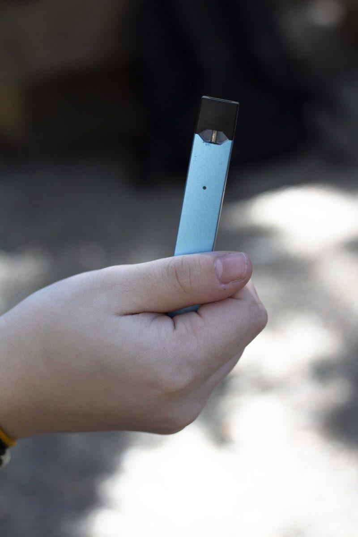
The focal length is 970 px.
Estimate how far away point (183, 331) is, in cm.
39.4
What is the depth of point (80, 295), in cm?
40.7
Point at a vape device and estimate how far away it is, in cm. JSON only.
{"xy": [206, 179], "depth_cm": 39.1}
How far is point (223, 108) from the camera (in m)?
0.39
